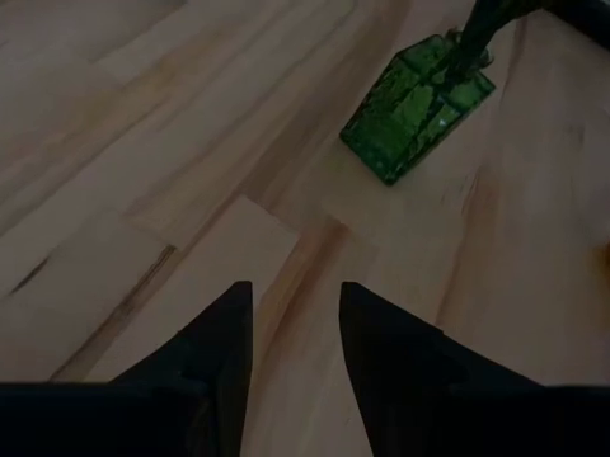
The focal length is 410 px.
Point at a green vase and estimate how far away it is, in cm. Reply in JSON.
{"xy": [416, 105], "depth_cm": 24.1}
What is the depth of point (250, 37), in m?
0.309
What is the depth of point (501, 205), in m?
0.310
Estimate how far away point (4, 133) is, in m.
0.208
